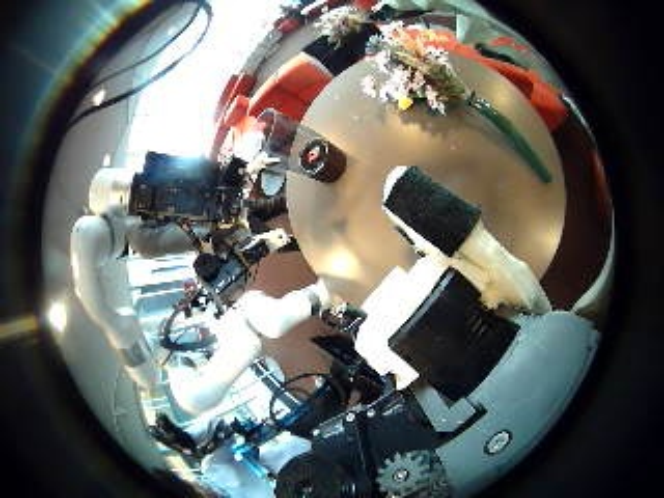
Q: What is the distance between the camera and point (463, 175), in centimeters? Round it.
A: I'd estimate 25 cm.
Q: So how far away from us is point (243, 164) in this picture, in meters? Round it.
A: Close to 0.19 m.
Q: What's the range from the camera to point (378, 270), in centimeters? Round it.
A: 40 cm from the camera.
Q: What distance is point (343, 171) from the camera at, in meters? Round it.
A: Approximately 0.44 m.
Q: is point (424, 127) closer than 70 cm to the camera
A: Yep
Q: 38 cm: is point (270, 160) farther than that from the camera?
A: Nope
